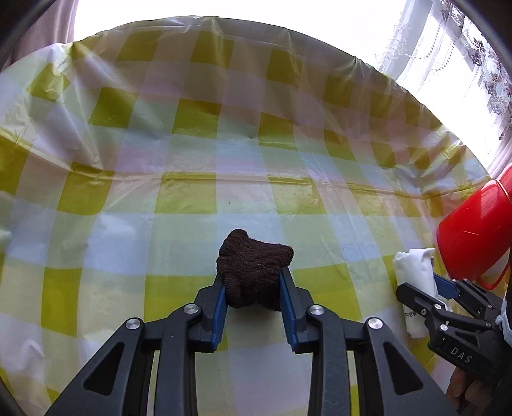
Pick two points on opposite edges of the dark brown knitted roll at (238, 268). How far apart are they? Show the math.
Physical size ≈ 3.5 cm
Opposite edges: (217, 263), (278, 278)
Size in pixels = √((278 - 217)² + (278 - 263)²) = 63 px
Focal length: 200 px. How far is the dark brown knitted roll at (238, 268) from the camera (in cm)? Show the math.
Distance from the camera = focal length × physical size / size in pixels = 200 × 3.5 / 63 = 11.1 cm
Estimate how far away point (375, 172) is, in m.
0.282
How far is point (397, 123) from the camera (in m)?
0.294
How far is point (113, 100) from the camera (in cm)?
16.2
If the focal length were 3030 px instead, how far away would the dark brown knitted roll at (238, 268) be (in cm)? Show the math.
Distance from the camera = focal length × physical size / size in pixels = 3030 × 3.5 / 63 = 168.3 cm
